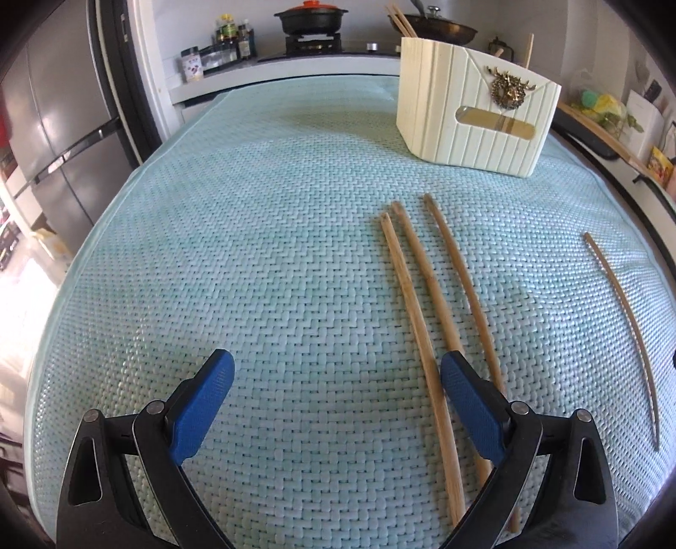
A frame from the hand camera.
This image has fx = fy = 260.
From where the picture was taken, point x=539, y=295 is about 13.6 centimetres away.
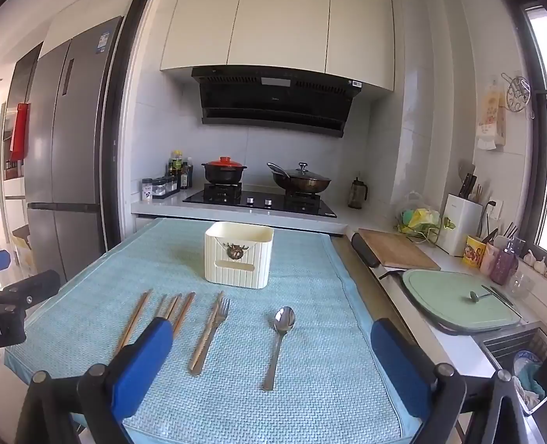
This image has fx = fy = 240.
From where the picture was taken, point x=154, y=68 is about 97.1 centimetres away.
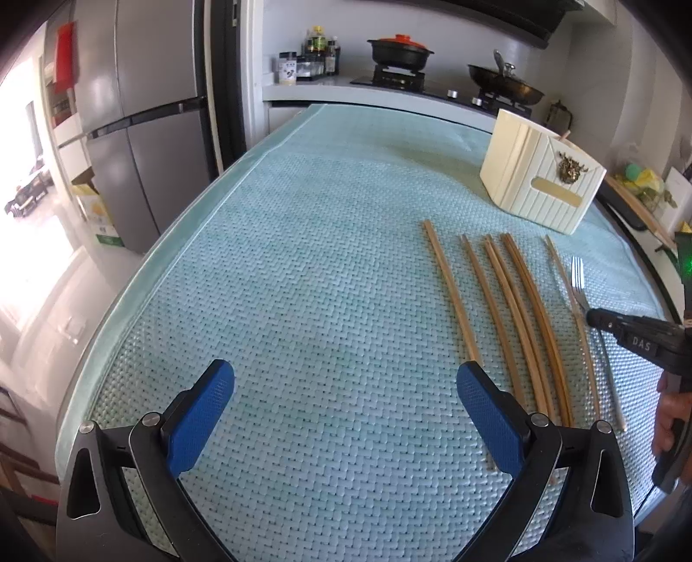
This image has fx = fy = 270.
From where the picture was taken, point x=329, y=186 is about 30.0 centimetres away.
